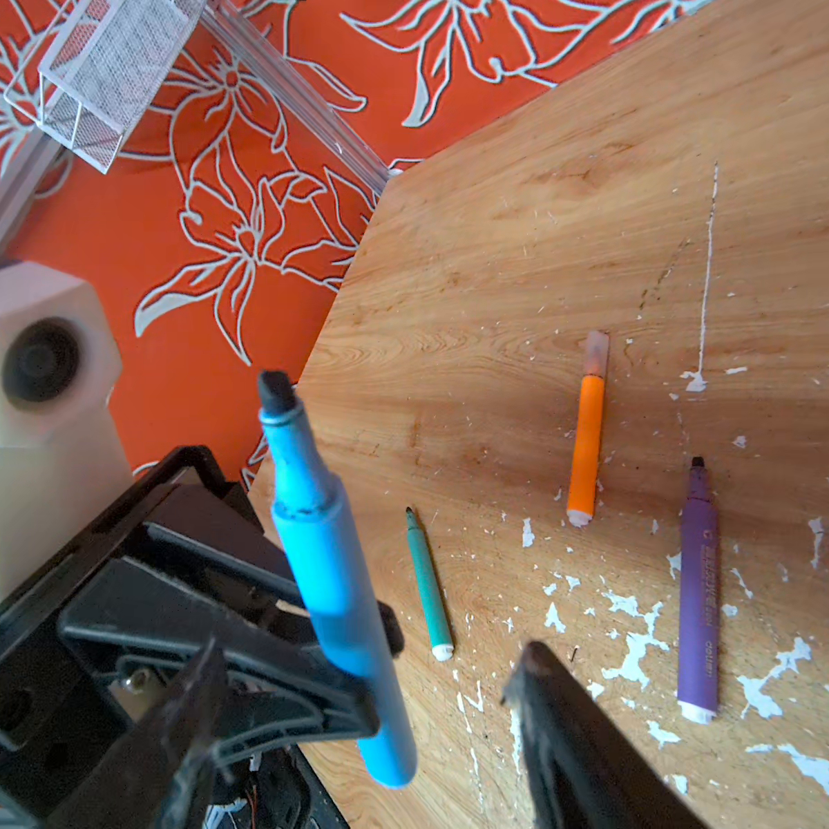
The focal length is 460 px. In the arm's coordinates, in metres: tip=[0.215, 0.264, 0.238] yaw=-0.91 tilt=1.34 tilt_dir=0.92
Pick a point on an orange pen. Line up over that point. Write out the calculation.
Orange pen: at (585, 445)
Where the gripper would land: (740, 771)
Offset right in the picture ≈ -0.008 m
Offset up in the picture ≈ 0.164 m
Picture right, in the arm's axes = (cos(yaw), sin(yaw)) = (cos(-0.91), sin(-0.91)) = (0.614, -0.790)
Picture up, in the arm's axes = (-sin(yaw), cos(yaw)) = (0.790, 0.614)
Move = offset right × picture right + offset up × picture up = -0.008 × (0.614, -0.790) + 0.164 × (0.790, 0.614) = (0.125, 0.107) m
New position = tip + move = (0.215, 0.264) + (0.125, 0.107) = (0.340, 0.371) m
Length of the move = √(0.125² + 0.107²) = 0.165 m
Lined up already (within 0.02 m)? 0.165 ≥ 0.02, so no
